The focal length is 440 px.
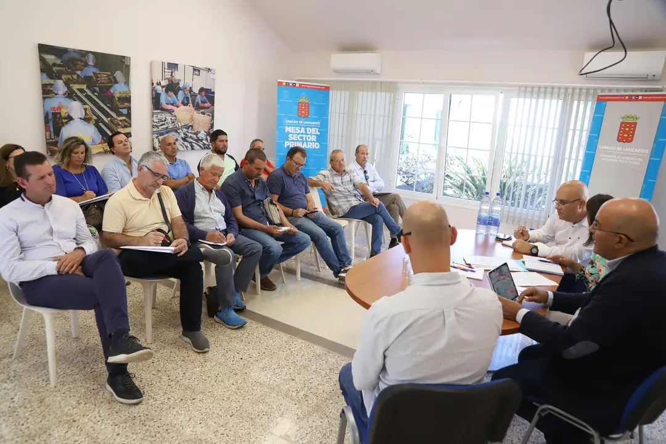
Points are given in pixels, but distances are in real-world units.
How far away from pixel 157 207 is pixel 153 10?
3027mm

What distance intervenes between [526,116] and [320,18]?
3.01m

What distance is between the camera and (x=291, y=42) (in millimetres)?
6801

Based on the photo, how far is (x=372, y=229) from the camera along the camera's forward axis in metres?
4.93

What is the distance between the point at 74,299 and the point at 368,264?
1549 mm

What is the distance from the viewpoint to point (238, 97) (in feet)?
20.3

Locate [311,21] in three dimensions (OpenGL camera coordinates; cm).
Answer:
(-30, 278, -609)

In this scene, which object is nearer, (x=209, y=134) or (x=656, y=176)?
(x=656, y=176)

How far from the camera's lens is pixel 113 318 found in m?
2.21

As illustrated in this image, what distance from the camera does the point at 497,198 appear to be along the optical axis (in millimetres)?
4195

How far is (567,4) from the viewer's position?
450 cm

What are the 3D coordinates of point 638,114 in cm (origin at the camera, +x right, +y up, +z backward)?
(323, 114, -462)

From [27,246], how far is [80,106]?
2415 millimetres

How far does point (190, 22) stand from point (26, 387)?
4.41 meters

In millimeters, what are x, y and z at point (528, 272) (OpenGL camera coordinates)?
(1091, -281, -2447)

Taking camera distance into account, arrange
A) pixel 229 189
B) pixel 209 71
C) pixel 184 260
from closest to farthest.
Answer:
pixel 184 260 → pixel 229 189 → pixel 209 71

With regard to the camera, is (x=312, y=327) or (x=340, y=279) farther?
(x=340, y=279)

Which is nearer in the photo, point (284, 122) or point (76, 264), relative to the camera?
point (76, 264)

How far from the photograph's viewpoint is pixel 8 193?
349 cm

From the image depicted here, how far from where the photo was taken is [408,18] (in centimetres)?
544

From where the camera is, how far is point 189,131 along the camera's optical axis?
215 inches

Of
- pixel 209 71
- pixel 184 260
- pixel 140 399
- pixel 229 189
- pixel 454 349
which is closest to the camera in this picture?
pixel 454 349

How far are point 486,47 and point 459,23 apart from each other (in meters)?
0.51
